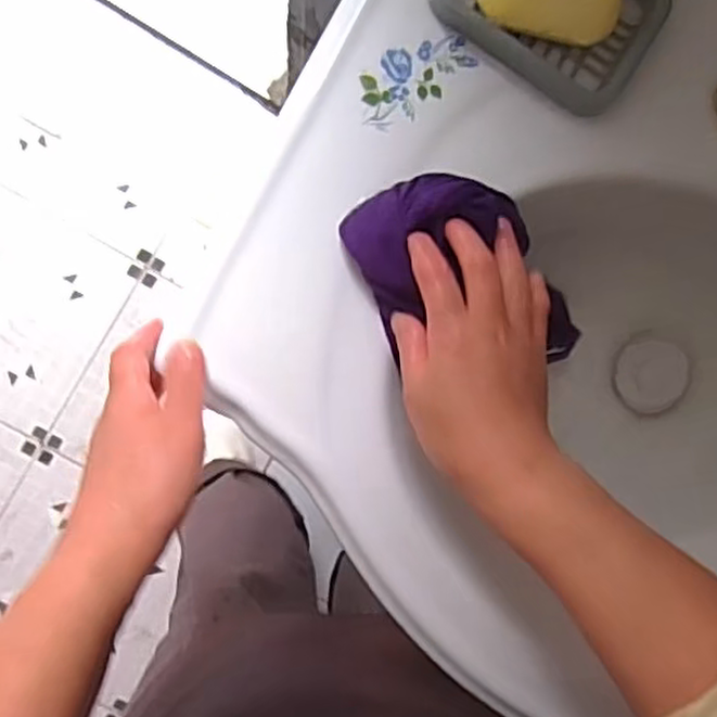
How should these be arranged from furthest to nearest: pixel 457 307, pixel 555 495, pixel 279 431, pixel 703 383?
pixel 703 383 → pixel 279 431 → pixel 457 307 → pixel 555 495

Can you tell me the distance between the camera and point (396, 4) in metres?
0.418

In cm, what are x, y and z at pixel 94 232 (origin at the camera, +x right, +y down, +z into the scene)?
(-37.6, -18.0, 112.9)

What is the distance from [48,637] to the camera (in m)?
0.295

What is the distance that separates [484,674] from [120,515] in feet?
0.740

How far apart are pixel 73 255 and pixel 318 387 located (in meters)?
0.820

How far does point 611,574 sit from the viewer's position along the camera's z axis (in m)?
0.313

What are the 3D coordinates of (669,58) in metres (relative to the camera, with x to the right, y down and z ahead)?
(0.173, -0.167, 0.421)

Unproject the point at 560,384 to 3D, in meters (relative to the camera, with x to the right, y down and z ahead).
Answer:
(0.142, 0.018, 0.533)

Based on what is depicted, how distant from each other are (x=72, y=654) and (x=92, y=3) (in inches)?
41.62

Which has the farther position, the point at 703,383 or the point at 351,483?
the point at 703,383

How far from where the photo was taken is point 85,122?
1.125 meters

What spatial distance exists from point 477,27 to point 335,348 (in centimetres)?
18.8

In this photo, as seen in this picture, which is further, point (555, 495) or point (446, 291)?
point (446, 291)

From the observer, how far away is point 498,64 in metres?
0.422

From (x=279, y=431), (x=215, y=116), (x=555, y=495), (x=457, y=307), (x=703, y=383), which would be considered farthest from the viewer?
(x=215, y=116)

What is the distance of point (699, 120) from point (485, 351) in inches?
7.94

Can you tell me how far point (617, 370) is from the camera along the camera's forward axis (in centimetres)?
54.6

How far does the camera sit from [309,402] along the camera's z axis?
16.66 inches

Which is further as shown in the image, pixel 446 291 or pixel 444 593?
pixel 444 593

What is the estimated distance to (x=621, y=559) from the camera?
1.033ft

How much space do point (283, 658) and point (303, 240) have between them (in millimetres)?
300

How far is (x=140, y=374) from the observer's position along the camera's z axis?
0.385 meters
